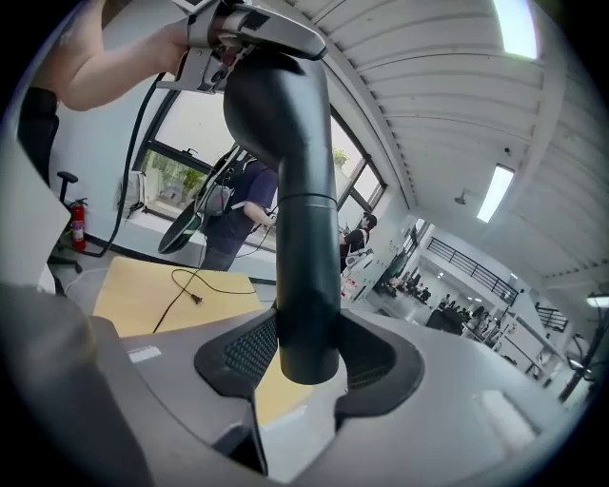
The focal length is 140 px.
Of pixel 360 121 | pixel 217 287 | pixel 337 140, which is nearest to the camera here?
pixel 217 287

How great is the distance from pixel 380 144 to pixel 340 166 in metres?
0.747

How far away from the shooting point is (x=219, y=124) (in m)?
1.093

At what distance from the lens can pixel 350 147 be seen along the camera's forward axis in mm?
2028

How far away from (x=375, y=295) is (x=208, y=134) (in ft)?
14.583

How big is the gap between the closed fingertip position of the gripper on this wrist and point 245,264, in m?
1.800

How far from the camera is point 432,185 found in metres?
2.122

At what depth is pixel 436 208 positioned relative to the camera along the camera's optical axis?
2715 millimetres

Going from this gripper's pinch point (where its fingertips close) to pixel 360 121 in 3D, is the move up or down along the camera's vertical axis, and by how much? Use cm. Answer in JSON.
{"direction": "up", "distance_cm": 166.1}

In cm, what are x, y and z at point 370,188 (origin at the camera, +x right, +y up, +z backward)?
(133.6, 108.2, -277.1)

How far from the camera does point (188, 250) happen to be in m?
1.327

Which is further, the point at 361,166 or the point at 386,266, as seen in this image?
the point at 386,266

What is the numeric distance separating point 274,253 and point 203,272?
162.6cm

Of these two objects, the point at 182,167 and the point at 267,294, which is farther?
the point at 267,294

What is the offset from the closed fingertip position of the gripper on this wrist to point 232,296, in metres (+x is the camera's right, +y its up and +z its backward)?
(-0.311, -0.187, -0.446)

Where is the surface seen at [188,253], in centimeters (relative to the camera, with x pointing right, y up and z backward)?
(-131.7, -14.7, -133.7)

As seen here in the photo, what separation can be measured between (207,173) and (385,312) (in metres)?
4.336

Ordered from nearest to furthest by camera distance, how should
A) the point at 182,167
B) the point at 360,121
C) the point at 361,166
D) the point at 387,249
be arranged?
the point at 182,167 < the point at 360,121 < the point at 361,166 < the point at 387,249

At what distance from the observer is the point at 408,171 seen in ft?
7.584

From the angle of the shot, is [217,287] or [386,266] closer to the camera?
[217,287]

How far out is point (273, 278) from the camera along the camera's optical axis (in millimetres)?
2055

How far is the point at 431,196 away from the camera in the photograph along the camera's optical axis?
245.3cm

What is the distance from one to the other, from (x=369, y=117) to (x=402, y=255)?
11.473 ft

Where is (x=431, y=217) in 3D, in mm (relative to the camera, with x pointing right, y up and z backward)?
(3143, 581, -2929)

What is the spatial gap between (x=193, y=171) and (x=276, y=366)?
179.1 cm

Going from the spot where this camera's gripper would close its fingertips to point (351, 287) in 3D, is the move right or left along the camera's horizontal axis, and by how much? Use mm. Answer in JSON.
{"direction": "right", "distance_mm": 862}

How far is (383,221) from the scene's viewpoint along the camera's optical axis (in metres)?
2.659
